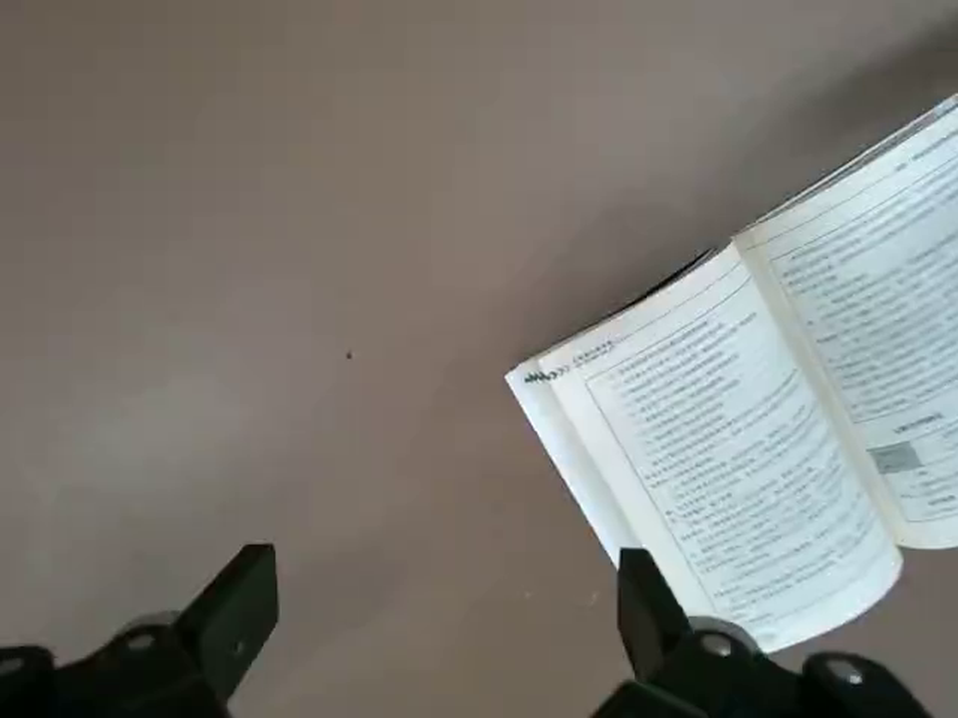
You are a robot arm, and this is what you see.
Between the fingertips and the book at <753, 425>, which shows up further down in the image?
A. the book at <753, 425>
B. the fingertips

B

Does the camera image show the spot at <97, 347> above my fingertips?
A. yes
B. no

A

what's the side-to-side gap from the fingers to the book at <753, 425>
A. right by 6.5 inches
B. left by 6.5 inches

A

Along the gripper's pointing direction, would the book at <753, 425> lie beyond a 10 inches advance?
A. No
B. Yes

A

